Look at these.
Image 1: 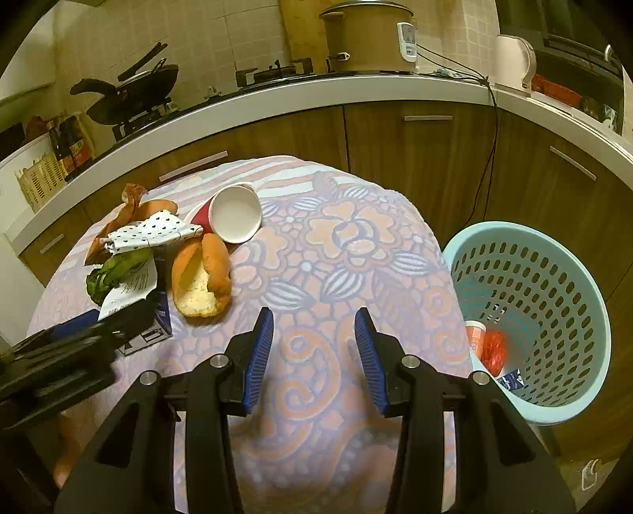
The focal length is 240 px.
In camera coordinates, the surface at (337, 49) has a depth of forty-nine centimetres.
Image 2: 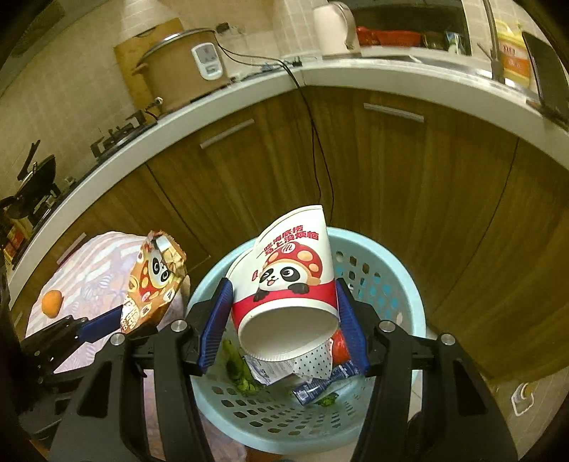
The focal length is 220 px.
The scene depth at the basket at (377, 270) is twenty-four centimetres.
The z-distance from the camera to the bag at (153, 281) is fifteen centimetres.
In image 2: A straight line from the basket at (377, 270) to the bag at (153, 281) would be twenty-four centimetres long.
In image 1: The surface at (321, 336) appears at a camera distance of fifteen centimetres.
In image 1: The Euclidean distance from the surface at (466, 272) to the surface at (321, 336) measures twenty-six centimetres.
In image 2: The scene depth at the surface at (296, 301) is nine centimetres.
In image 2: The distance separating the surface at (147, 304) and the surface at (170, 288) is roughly three centimetres.
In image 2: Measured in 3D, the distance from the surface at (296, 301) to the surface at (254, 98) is fifty centimetres.
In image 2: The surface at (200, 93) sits fifty-one centimetres from the camera.
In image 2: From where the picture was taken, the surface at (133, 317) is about thirteen centimetres away.
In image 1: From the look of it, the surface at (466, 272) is thirty centimetres from the camera.
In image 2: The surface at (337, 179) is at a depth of sixty-six centimetres.
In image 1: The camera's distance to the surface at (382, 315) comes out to fifteen centimetres.
